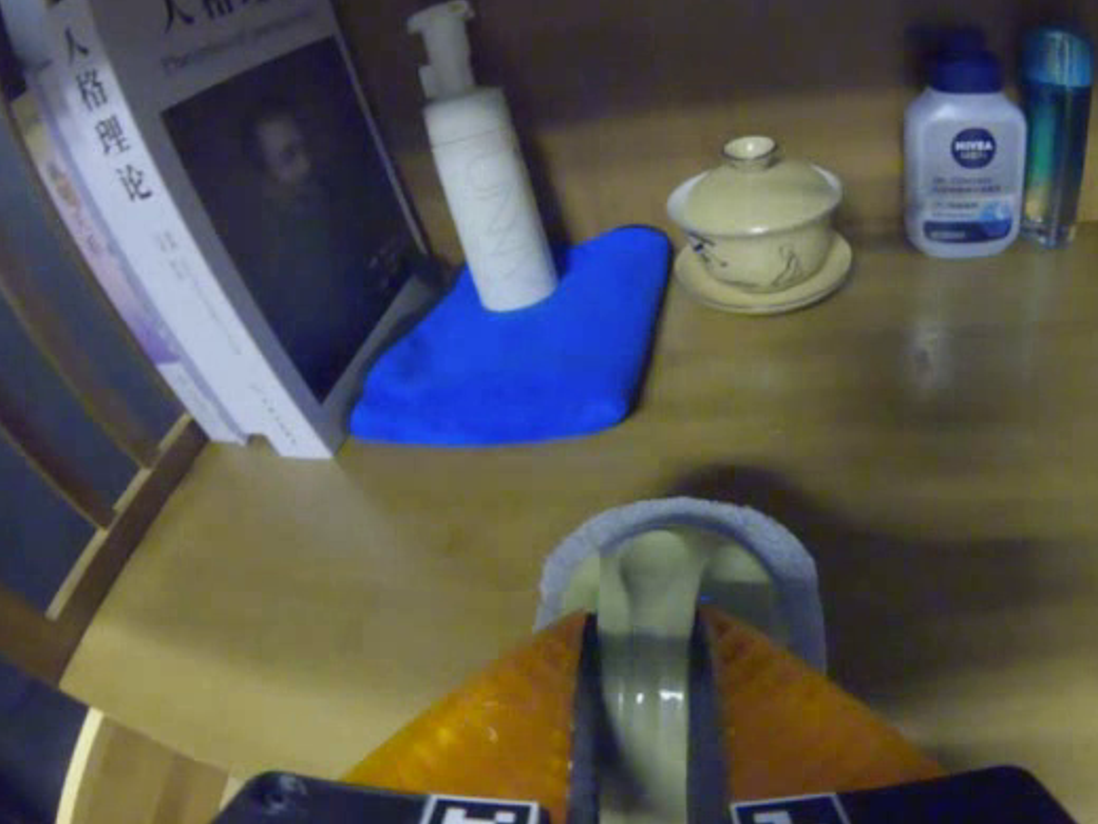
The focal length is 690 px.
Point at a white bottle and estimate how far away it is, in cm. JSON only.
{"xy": [966, 129], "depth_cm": 28.6}
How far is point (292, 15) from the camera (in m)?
0.27
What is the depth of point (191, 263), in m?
0.23
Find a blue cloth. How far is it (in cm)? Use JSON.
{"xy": [497, 377], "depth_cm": 30.2}
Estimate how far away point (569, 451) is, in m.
0.28
